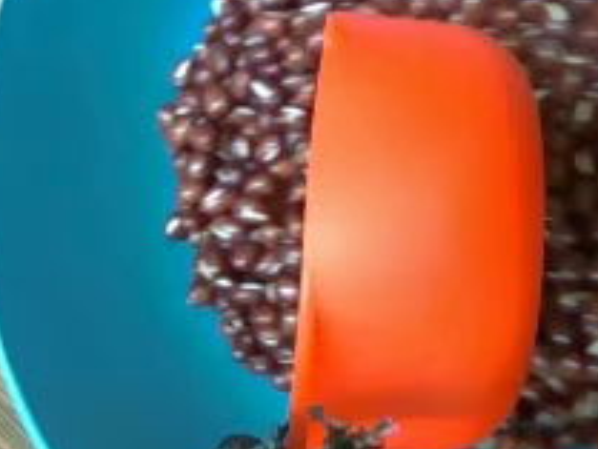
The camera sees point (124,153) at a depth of 0.205 metres.
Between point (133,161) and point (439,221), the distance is 0.109 metres.
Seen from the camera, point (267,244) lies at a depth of 0.194 metres.
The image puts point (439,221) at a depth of 0.113 metres.
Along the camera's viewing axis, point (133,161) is 0.207 metres out.
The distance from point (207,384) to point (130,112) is 0.061 metres.
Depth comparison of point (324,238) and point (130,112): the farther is point (130,112).
